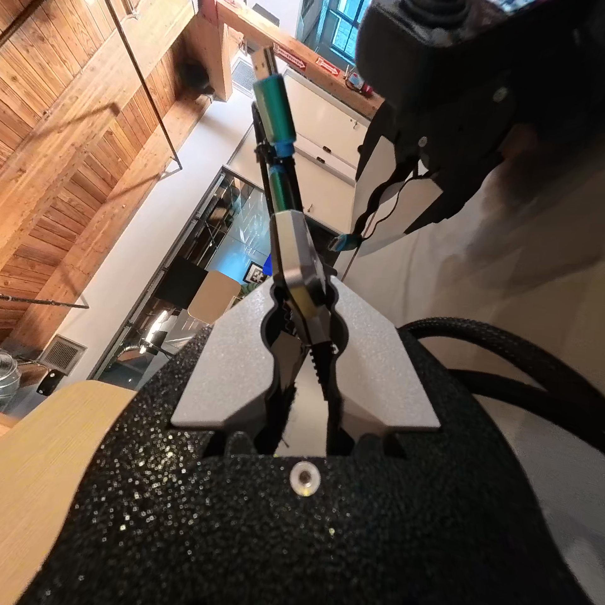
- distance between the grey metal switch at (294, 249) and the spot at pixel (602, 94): 0.2 m
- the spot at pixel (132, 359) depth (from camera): 3.7 m
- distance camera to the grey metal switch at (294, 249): 0.1 m
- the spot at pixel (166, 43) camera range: 2.7 m
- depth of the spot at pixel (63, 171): 2.4 m
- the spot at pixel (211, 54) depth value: 3.5 m
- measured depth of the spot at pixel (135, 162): 3.7 m
